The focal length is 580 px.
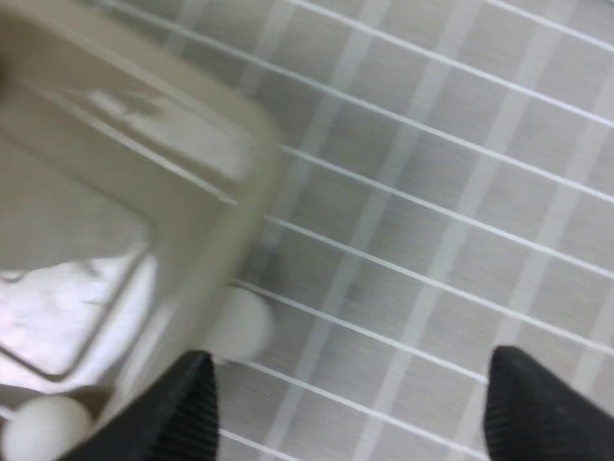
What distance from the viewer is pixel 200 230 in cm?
32.4

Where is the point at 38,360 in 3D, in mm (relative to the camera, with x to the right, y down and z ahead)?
(-146, 71, 322)

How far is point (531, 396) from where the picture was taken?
9.1 centimetres

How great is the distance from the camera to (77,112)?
0.329m

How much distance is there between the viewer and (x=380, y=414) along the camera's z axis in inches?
12.40

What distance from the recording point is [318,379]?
0.318 metres

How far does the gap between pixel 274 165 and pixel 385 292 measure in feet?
0.389

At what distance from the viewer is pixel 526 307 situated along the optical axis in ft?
1.036

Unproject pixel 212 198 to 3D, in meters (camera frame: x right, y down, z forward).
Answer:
(-0.052, -0.018, 0.325)

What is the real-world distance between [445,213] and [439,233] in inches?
0.46

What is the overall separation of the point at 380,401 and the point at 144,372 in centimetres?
13.5

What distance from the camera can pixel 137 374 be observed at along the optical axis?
0.805ft

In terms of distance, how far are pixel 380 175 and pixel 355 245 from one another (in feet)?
0.137

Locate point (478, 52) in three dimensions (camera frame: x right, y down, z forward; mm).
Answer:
(96, -100, 326)

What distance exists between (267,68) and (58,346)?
191mm

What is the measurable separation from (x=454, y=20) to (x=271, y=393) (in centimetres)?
23.2

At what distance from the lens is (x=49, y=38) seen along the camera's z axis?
0.805 feet

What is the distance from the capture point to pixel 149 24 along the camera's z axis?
13.15 inches
